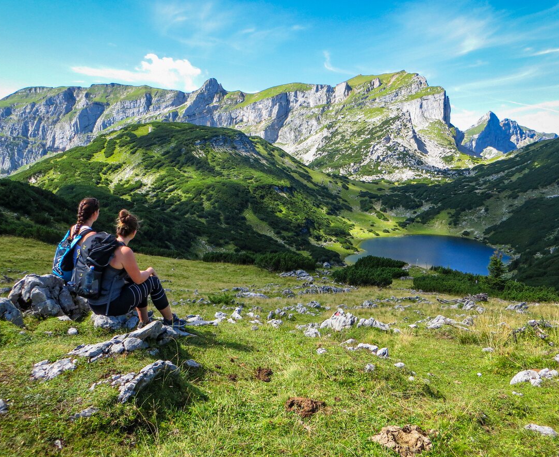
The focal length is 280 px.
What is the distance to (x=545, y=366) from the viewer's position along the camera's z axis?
6756 millimetres

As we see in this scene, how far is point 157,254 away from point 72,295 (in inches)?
1220

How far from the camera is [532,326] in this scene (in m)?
9.08

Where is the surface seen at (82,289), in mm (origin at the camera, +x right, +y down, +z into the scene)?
(-3947, 1227, 5660)

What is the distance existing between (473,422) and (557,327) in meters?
6.78

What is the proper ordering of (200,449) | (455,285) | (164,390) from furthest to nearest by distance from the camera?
(455,285) > (164,390) > (200,449)

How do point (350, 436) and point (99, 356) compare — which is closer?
point (350, 436)

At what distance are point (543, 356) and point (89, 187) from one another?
3495 inches

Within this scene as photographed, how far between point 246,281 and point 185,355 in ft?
70.3

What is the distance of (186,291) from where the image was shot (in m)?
18.9

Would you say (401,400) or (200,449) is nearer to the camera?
(200,449)

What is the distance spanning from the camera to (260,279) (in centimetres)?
2911

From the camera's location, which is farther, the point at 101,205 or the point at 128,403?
the point at 101,205

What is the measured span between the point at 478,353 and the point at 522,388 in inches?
95.1

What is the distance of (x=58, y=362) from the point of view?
4.62 meters

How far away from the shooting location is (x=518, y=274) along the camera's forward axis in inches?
2063

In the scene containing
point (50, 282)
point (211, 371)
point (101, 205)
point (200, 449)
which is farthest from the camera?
point (101, 205)

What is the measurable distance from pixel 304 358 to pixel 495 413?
3.60m

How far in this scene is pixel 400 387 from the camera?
5.55 meters

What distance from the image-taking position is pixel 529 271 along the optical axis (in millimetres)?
49783

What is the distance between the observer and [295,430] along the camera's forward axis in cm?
414

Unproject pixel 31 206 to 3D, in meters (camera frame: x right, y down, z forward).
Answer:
(-28.22, -2.48, 32.09)

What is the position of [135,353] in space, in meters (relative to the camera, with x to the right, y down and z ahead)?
(-2.75, 2.39, 5.38)
